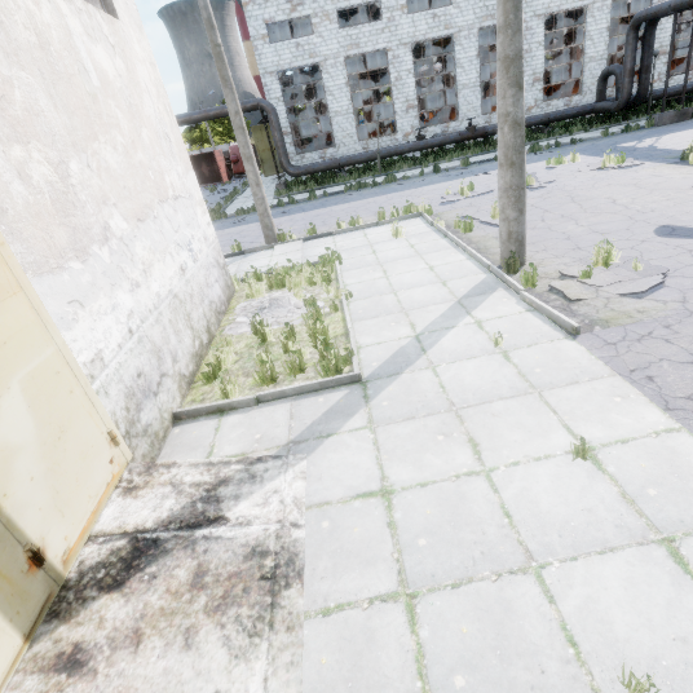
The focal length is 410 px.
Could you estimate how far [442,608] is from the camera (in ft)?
9.99

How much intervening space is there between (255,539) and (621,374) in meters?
4.45

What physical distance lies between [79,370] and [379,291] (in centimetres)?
574

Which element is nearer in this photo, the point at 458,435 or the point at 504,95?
the point at 458,435

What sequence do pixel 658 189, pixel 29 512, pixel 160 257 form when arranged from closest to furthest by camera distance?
pixel 29 512 < pixel 160 257 < pixel 658 189

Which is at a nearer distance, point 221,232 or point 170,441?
point 170,441

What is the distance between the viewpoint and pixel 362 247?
11.8 meters

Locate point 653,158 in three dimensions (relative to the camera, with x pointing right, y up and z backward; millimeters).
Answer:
(11108, 6807, -14505)

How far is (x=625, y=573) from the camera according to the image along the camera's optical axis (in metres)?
2.98

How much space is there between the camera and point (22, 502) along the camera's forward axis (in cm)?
323

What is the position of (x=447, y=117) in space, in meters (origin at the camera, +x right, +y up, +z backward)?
(7.85, 17.70, -31.32)

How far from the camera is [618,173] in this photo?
1350cm

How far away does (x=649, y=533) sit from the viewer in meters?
3.18

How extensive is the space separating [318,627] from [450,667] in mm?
968

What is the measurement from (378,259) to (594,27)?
29.8 m

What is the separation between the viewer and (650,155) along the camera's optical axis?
15.0m

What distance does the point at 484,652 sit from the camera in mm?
2755

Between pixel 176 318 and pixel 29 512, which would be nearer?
pixel 29 512

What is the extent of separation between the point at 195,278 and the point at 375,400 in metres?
4.57

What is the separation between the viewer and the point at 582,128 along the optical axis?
78.2 ft

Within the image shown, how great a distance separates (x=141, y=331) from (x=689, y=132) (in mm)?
23339

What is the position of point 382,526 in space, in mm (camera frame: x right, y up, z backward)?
(324, -1618, -3743)

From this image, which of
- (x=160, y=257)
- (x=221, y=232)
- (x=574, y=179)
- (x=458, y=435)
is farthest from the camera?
(x=221, y=232)
